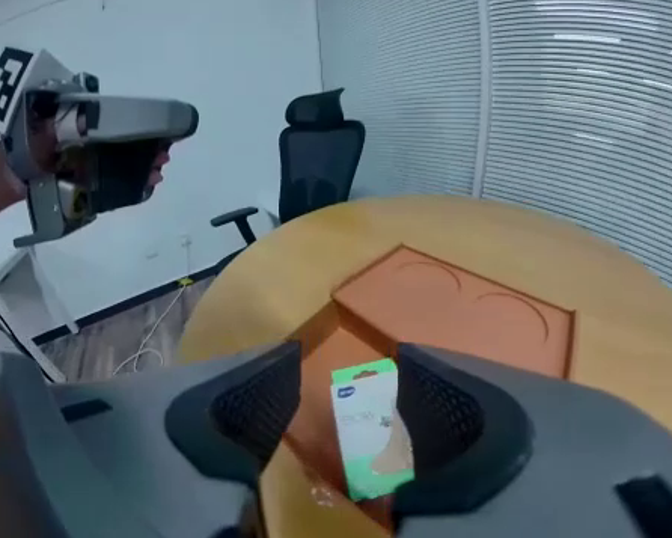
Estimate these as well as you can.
depth check: the spot at pixel x=389, y=133 vs the package at x=369, y=434, which is farther
Answer:
spot at pixel x=389, y=133
Quick one: depth of the spot at pixel x=323, y=351 (m)? Number only.
Answer:
0.272
What's the distance to the spot at pixel x=534, y=306 from the camera position (m)? Number only.
Answer:
0.216
Estimate the camera's range to the spot at pixel x=339, y=171. Give it in m. Number only.
Answer:
0.915
